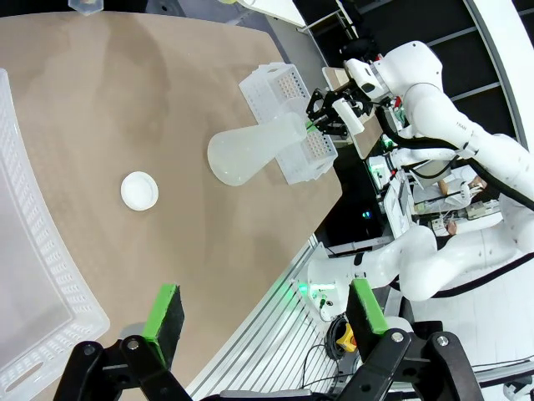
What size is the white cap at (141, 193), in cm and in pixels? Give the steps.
Real size ≈ 5.4 cm
Endpoints: (125, 177), (153, 205)
Apparent size = √((153 - 125)² + (205 - 177)²) = 40 px
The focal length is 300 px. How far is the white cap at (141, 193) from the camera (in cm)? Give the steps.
Depth = focal length · real size / apparent size = 300 · 5.4 / 40 = 40.5 cm
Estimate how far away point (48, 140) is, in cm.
30.0
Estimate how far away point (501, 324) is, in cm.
218.6
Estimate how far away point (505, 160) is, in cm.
45.0
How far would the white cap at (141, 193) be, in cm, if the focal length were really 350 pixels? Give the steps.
Depth = focal length · real size / apparent size = 350 · 5.4 / 40 = 47.3 cm
